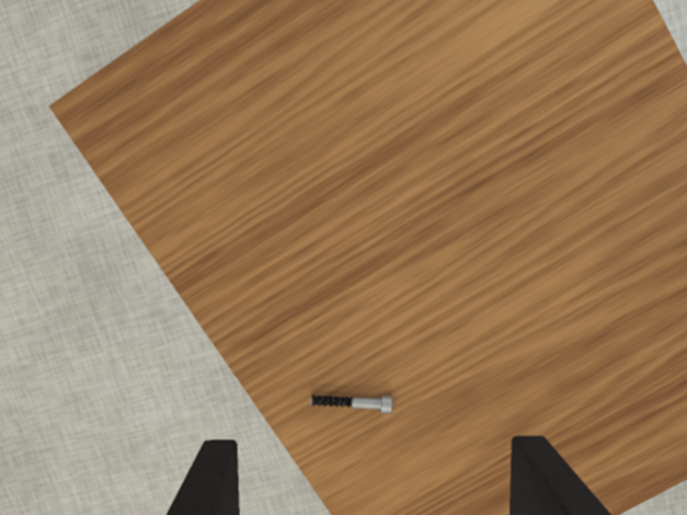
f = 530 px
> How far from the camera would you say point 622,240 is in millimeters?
About 325 millimetres from the camera.
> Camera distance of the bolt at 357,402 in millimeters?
I'd estimate 335 millimetres.
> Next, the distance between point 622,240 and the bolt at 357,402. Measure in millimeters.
Best guess: 190 millimetres.
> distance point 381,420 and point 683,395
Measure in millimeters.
I'd say 192 millimetres.
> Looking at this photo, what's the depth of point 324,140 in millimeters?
Looks like 316 millimetres.
